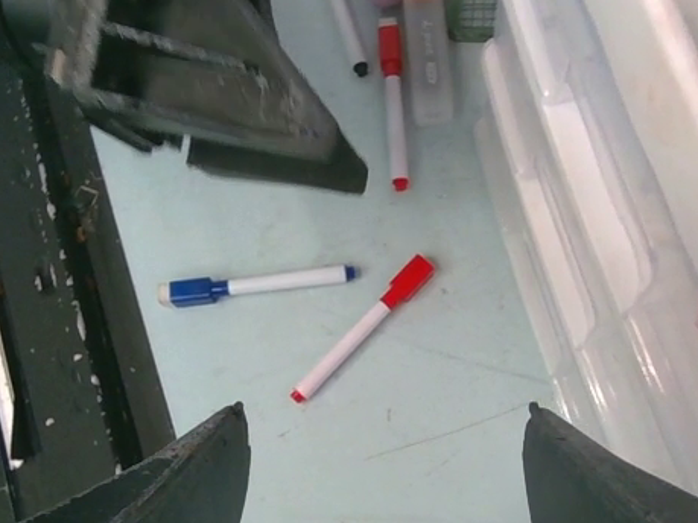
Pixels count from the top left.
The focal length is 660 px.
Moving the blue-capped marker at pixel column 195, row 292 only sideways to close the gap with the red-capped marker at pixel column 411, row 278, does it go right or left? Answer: Right.
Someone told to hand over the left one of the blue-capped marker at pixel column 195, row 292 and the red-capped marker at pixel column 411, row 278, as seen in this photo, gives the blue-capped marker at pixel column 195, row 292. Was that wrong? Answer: No.
